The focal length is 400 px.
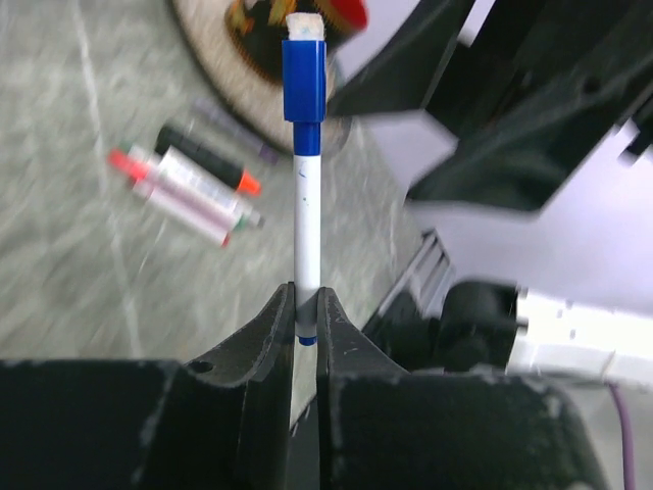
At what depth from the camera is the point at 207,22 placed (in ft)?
1.278

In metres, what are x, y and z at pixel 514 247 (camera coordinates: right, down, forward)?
(0.312, 0.000, 0.654)

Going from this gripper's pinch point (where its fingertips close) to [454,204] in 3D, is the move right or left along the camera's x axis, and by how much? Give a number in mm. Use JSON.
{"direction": "right", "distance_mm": 63}

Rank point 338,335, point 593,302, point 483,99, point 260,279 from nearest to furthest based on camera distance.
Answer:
point 338,335, point 483,99, point 260,279, point 593,302

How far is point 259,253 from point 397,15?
458 millimetres

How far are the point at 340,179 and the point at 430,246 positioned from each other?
0.238 meters

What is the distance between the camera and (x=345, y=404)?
0.107 ft

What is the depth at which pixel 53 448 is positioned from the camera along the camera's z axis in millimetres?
30

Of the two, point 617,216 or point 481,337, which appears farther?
point 617,216

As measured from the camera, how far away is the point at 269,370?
0.243ft

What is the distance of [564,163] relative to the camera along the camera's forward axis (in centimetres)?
18.1

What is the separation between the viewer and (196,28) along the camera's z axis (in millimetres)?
373

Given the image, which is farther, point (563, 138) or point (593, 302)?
point (593, 302)

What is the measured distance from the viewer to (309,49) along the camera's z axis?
0.112m

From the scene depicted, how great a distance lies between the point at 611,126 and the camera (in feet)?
0.545

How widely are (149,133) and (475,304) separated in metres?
0.328

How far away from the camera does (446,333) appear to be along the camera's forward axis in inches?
15.31

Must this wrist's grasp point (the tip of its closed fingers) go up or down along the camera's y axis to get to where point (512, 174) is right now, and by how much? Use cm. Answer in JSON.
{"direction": "up", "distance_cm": 5.1}

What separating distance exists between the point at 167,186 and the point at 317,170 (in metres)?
0.206

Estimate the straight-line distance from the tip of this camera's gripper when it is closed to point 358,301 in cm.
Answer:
31.9

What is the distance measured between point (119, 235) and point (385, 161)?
1.516 ft

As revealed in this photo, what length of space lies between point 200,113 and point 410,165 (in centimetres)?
40.8

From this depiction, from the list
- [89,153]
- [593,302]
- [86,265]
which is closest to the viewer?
[86,265]

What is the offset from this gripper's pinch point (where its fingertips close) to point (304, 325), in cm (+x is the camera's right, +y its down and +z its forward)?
(0.1, 0.2, -4.6)

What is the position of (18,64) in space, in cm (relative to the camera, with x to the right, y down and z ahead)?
(-19.3, -11.5, 24.9)

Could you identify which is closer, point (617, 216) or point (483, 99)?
point (483, 99)

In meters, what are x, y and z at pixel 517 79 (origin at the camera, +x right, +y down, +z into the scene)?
(0.097, -0.085, 0.199)
